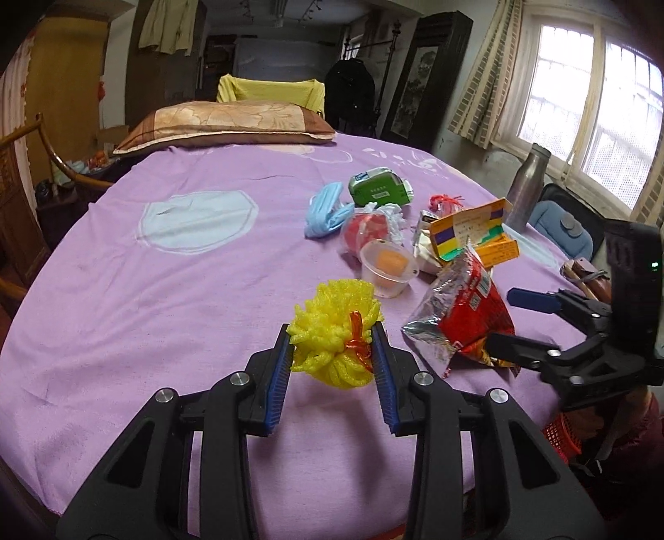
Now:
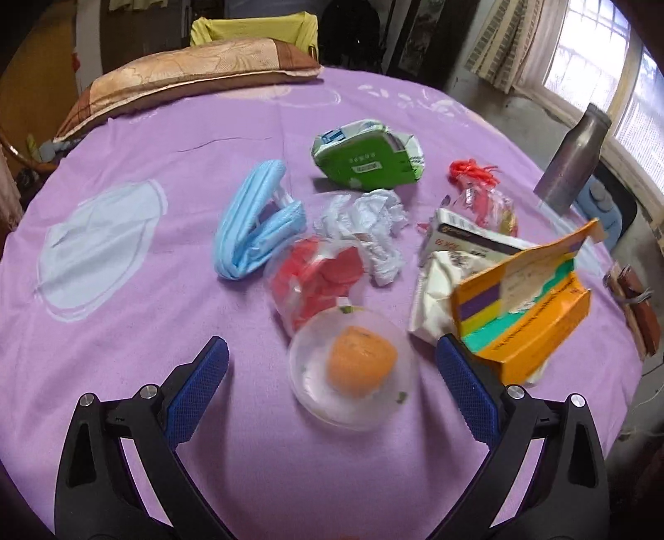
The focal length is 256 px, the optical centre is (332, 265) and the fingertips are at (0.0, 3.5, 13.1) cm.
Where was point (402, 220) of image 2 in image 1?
[402, 221]
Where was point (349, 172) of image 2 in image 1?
[370, 198]
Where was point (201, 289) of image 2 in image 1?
[296, 242]
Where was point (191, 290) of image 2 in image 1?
[289, 242]
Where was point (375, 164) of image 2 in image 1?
[385, 193]
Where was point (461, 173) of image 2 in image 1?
[437, 201]
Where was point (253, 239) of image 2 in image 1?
[331, 216]
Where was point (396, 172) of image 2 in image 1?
[397, 196]
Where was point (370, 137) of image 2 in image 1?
[383, 176]
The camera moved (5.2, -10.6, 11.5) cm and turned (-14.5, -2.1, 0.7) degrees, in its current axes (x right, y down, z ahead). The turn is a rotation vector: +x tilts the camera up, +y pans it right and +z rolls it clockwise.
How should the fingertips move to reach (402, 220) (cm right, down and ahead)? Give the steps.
Match in image 1: (402, 221)
Lens distortion: small
Corrected for the turn = (402, 221) rotated by (14.5, 2.1, -0.7) degrees = (417, 148)
Disparity in y = 148 - 220 = -72 px
Pixels from centre = 148 - 265 = -117 px
Depth = (focal length * move down - pixels from centre * move ahead) / disparity = (256 * (-10.6) - (-117) * 11.5) / (-72) = (-2713.6 - (-1345.5)) / (-72) = -1368.1 / (-72) = 19.0 cm
Right of the camera ~ 5.3 cm
Down from the camera ~ -3.4 cm
From the fingertips = (right, down, depth) - fingertips = (5.3, -3.4, 19.0) - (0.0, 3.5, 13.1) = (5.3, -6.9, 5.9) cm
If I closed now, would that point be between the fingertips? no
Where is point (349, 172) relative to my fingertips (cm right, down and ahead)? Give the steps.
Match in image 1: (370, 198)
Lens distortion: small
Corrected for the turn = (370, 198) rotated by (14.5, 2.1, -0.7) degrees = (383, 121)
Disparity in y = 121 - 172 = -51 px
Pixels from centre = 121 - 265 = -144 px
Depth = (focal length * move down - pixels from centre * move ahead) / disparity = (256 * (-10.6) - (-144) * 11.5) / (-51) = (-2713.6 - (-1656)) / (-51) = -1057.6 / (-51) = 20.7 cm
Right of the camera ~ 1.4 cm
Down from the camera ~ -7.8 cm
From the fingertips = (right, down, depth) - fingertips = (1.4, -7.8, 20.7) - (0.0, 3.5, 13.1) = (1.4, -11.3, 7.6) cm
If I closed now, would that point be between the fingertips? no
